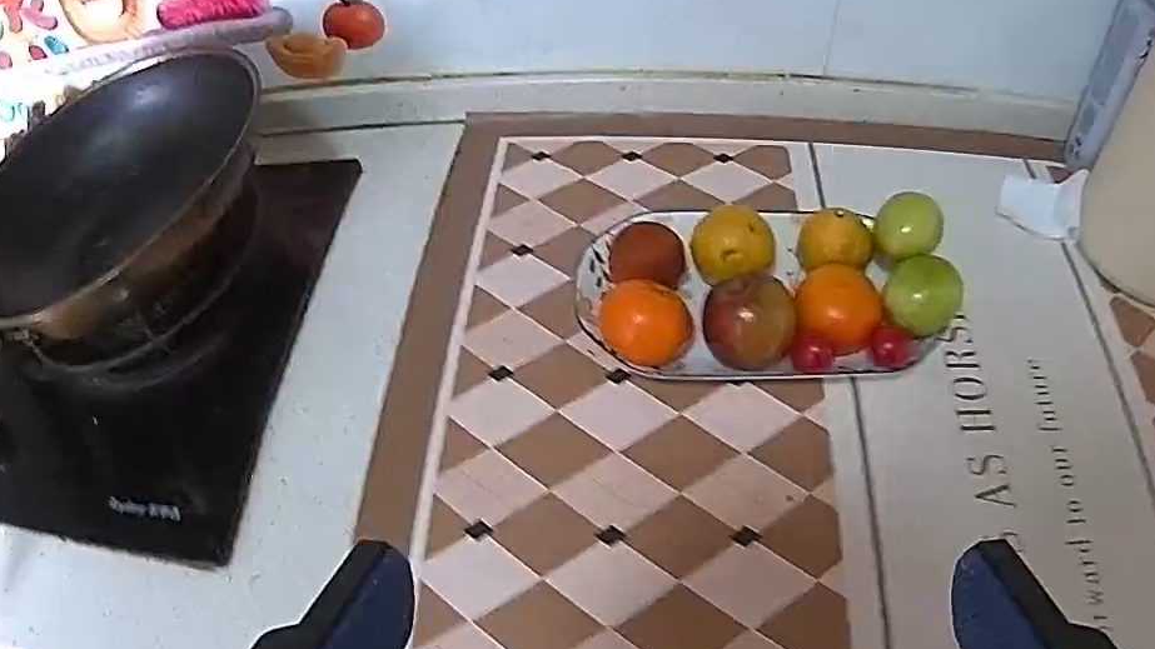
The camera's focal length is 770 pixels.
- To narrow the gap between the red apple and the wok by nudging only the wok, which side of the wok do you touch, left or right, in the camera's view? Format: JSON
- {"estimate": "left"}
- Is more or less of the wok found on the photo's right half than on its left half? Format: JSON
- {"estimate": "less"}
